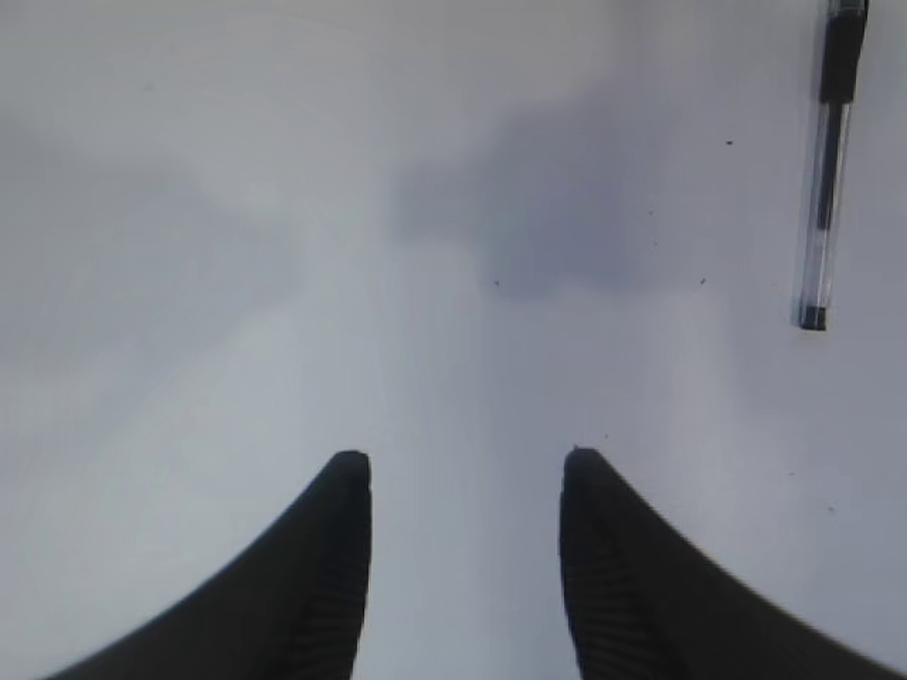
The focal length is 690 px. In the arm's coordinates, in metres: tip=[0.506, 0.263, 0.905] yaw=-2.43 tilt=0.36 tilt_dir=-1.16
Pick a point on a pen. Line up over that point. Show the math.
Pen: at (845, 27)
Where the gripper would land: (421, 397)
Error right in the picture ≈ 0.151 m
Error up in the picture ≈ 0.135 m
Picture right, in the arm's axes = (cos(yaw), sin(yaw)) = (cos(-2.43), sin(-2.43)) = (-0.757, -0.653)
Picture up, in the arm's axes = (-sin(yaw), cos(yaw)) = (0.653, -0.757)
Move = error right * picture right + error up * picture up = 0.151 * (-0.757, -0.653) + 0.135 * (0.653, -0.757) = (-0.026, -0.201) m
Target = tip + move = (0.506, 0.263) + (-0.026, -0.201) = (0.480, 0.062) m
Distance to move = sqrt((-0.026)^2 + (-0.201)^2) = 0.203 m
Already lined up (within 0.02 m)? 0.203 >= 0.02, so no
